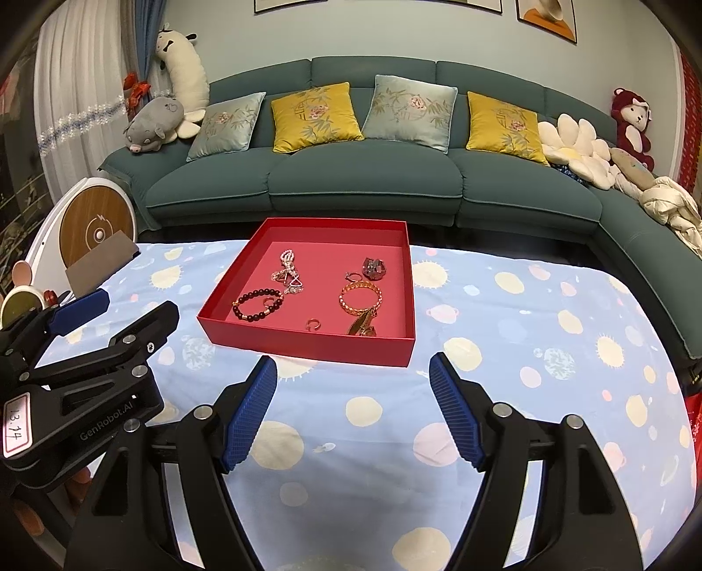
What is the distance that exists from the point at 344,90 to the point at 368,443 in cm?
147.3

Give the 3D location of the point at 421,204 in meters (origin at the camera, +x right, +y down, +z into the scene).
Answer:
(0.243, -0.278, 0.891)

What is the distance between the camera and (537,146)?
949 millimetres

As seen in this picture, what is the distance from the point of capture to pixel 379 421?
23.0cm

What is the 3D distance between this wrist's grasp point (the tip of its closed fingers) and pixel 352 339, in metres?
0.126

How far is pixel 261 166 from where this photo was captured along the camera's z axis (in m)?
0.972

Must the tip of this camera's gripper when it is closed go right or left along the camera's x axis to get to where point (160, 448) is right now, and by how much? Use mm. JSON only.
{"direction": "left", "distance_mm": 58}

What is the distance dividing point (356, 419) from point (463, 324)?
17.6cm

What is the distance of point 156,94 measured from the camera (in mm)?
1177

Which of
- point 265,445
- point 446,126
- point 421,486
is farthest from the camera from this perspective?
point 446,126

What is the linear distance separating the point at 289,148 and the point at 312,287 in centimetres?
99.3

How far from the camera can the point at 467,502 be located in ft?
0.520

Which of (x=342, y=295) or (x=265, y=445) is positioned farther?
(x=342, y=295)

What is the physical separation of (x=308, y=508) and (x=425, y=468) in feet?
0.351

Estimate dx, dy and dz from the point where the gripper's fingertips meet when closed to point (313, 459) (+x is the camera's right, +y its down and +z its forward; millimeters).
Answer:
(-35, 119, 74)

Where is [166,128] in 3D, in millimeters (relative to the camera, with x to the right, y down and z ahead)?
(-959, -813, 977)

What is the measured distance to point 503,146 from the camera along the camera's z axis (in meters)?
0.983

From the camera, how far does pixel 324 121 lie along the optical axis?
1091 mm

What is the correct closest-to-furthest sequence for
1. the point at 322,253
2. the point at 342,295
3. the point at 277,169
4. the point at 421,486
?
the point at 421,486, the point at 342,295, the point at 322,253, the point at 277,169

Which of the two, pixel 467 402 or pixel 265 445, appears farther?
pixel 265 445

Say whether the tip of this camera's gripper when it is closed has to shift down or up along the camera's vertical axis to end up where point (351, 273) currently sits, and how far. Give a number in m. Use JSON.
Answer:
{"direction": "up", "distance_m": 0.053}

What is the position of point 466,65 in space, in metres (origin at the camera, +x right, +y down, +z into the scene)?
(0.651, -1.245, 1.046)

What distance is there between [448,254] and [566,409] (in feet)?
0.997

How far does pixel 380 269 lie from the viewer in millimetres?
400

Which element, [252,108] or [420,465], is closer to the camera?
[420,465]

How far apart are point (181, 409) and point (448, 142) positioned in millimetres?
1329

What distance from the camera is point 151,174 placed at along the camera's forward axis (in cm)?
101.0
